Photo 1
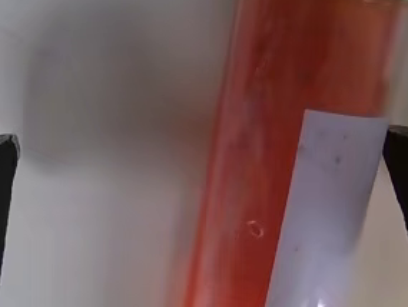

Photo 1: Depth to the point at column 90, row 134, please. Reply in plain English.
Its depth is about 11 centimeters.

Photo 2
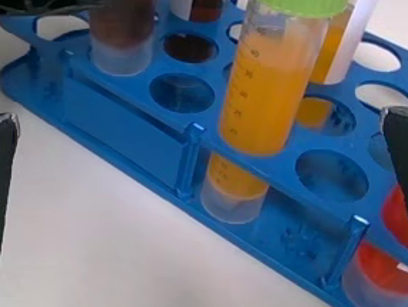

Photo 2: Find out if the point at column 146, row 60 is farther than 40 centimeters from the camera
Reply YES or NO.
NO

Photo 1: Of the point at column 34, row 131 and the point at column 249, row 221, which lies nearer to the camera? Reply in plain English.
The closer one is the point at column 249, row 221.

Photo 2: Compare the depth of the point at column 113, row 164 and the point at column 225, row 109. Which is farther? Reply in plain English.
That's the point at column 113, row 164.

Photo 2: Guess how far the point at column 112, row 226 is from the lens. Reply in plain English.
Roughly 24 centimeters.

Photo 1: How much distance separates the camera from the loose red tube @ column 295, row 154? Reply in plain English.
Looks like 9 centimeters.

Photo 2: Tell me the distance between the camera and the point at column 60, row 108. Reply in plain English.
Looks like 28 centimeters.

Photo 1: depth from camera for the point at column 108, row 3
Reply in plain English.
It's about 11 centimeters away.

